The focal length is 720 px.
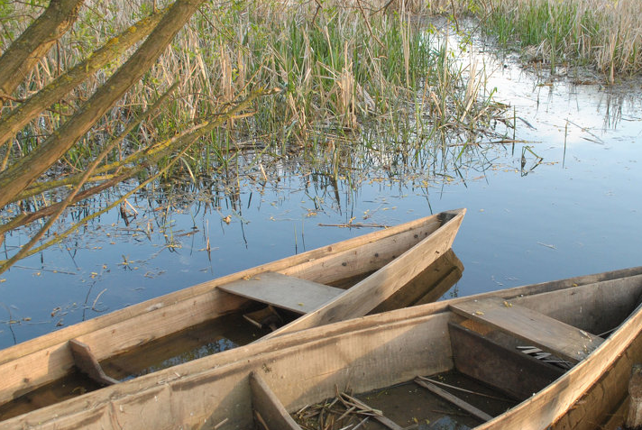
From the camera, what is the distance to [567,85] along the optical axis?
486 inches

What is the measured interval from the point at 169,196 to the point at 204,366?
14.5 feet

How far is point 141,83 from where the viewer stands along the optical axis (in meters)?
8.48

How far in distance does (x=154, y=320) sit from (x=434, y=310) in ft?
6.19

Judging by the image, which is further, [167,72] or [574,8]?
[574,8]

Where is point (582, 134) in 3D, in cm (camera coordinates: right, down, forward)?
(361, -111, 983)

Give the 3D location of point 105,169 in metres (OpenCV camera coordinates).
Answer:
(-1.19, -0.24, 4.14)

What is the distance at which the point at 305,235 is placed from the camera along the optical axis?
279 inches

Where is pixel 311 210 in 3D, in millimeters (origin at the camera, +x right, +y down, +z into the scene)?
(-92, -42, 7649)

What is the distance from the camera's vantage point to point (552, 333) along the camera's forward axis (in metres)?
4.31

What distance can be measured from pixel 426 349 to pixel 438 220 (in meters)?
2.11

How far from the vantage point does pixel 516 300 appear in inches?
185

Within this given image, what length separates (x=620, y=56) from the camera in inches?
471

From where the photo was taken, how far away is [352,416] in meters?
4.13

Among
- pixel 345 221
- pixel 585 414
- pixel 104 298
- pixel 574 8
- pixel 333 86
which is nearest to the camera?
pixel 585 414

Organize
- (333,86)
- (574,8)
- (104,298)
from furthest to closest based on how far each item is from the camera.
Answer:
(574,8) → (333,86) → (104,298)

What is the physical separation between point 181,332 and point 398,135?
495cm

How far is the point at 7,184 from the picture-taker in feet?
12.7

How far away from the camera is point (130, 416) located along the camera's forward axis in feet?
11.6

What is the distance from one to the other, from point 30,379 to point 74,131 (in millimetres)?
1470

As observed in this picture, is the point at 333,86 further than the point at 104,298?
Yes

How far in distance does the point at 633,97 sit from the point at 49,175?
8670 mm

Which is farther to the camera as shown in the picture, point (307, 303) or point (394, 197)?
point (394, 197)
